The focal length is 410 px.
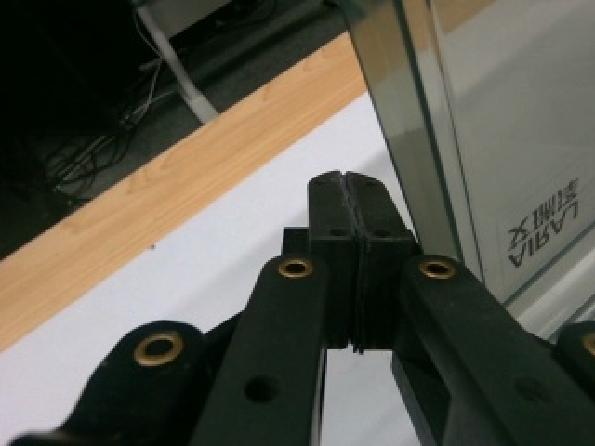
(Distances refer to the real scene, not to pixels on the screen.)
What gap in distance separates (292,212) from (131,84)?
5.688 ft

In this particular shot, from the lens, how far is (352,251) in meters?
0.084

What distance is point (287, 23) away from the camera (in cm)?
173.4

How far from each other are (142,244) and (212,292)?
0.085 meters

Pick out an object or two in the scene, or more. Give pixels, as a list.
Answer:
- printed label (547, 222)

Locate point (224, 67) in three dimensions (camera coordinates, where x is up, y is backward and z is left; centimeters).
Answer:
(63.6, -166.5, 29.9)

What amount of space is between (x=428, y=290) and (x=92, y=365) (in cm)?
18.0

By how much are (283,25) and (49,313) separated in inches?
68.64

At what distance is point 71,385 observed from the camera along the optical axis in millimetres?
190

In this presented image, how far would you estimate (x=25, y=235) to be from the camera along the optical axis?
1167mm

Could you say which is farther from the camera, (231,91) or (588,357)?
(231,91)

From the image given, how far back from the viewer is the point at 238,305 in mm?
189

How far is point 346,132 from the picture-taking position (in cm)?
23.6

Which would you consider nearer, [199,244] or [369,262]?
[369,262]

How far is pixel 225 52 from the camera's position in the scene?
1729mm

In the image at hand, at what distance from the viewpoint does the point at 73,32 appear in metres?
1.425

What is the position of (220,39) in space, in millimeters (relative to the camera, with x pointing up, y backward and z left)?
(821, -1819, 344)

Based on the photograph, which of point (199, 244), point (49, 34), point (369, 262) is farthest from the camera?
point (49, 34)
